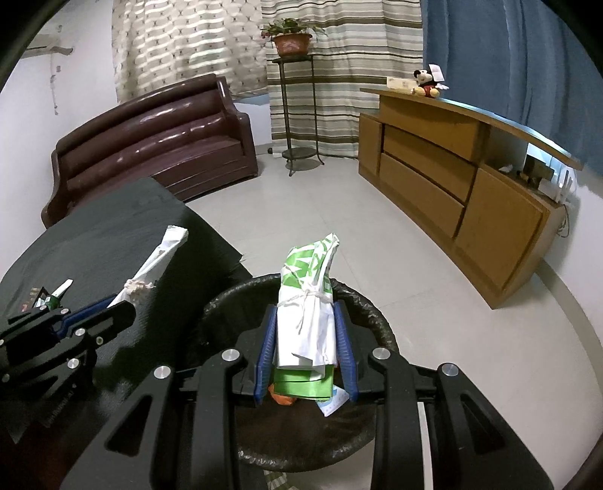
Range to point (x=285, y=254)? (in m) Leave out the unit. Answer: 1.06
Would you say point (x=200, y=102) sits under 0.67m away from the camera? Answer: no
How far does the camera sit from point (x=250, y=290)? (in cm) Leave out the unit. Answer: 29
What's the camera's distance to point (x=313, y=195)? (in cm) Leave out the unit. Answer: 144
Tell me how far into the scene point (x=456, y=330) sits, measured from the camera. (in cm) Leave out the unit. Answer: 67
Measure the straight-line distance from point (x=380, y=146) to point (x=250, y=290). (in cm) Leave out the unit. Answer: 127
